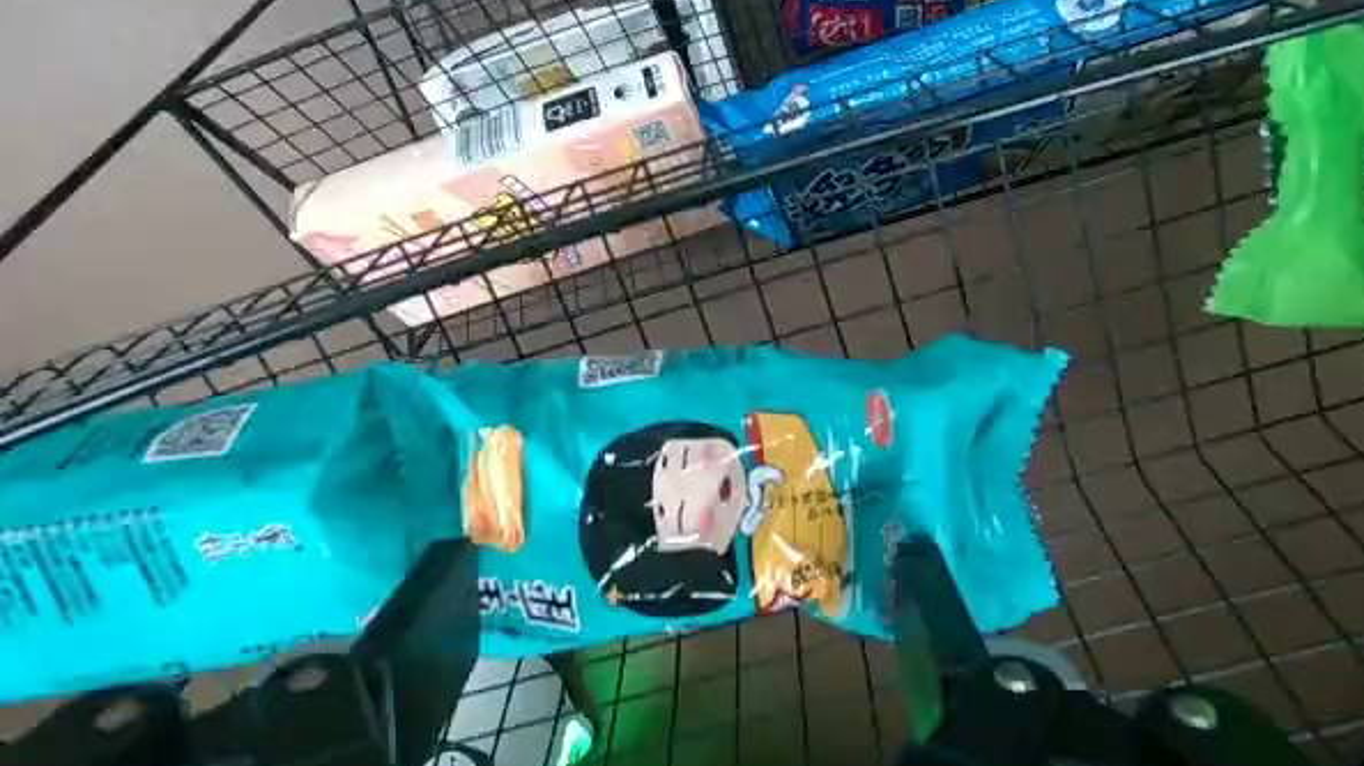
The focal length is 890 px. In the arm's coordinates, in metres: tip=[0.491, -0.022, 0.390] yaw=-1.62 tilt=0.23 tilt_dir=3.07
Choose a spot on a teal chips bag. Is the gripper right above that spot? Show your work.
Teal chips bag: at (691, 495)
Going straight down, the gripper lands at: (690, 564)
Gap right in the picture ≈ 0.001 m
Gap up in the picture ≈ 0.018 m
Picture right, in the arm's axes = (cos(yaw), sin(yaw)) = (cos(-1.62), sin(-1.62)) = (-0.049, -0.999)
Picture up, in the arm's axes = (-sin(yaw), cos(yaw)) = (0.999, -0.049)
Move = gap right × picture right + gap up × picture up = 0.001 × (-0.049, -0.999) + 0.018 × (0.999, -0.049) = (0.018, -0.002) m
New position = tip + move = (0.491, -0.022) + (0.018, -0.002) = (0.509, -0.024) m
Distance to move = √(0.018² + (-0.002)²) = 0.018 m
Lined up (within 0.02 m)? 0.018 < 0.02, so yes
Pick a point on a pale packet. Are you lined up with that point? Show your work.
Pale packet: at (555, 146)
Going straight down, the gripper lands at: (690, 564)
Gap right in the picture ≈ -0.057 m
Gap up in the picture ≈ 0.032 m
Picture right, in the arm's axes = (cos(yaw), sin(yaw)) = (cos(-1.62), sin(-1.62)) = (-0.049, -0.999)
Picture up, in the arm's axes = (-sin(yaw), cos(yaw)) = (0.999, -0.049)
Move = gap right × picture right + gap up × picture up = -0.057 × (-0.049, -0.999) + 0.032 × (0.999, -0.049) = (0.035, 0.055) m
New position = tip + move = (0.491, -0.022) + (0.035, 0.055) = (0.526, 0.033) m
Distance to move = √(0.035² + 0.055²) = 0.065 m
Lined up (within 0.02 m)? 0.065 ≥ 0.02, so no
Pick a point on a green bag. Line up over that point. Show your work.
Green bag: at (1355, 180)
Going straight down, the gripper lands at: (690, 564)
Gap right in the picture ≈ 0.107 m
Gap up in the picture ≈ 0.066 m
Picture right, in the arm's axes = (cos(yaw), sin(yaw)) = (cos(-1.62), sin(-1.62)) = (-0.049, -0.999)
Picture up, in the arm's axes = (-sin(yaw), cos(yaw)) = (0.999, -0.049)
Move = gap right × picture right + gap up × picture up = 0.107 × (-0.049, -0.999) + 0.066 × (0.999, -0.049) = (0.061, -0.110) m
New position = tip + move = (0.491, -0.022) + (0.061, -0.110) = (0.552, -0.132) m
Distance to move = √(0.061² + (-0.110)²) = 0.126 m
Already lined up (within 0.02 m)? 0.126 ≥ 0.02, so no
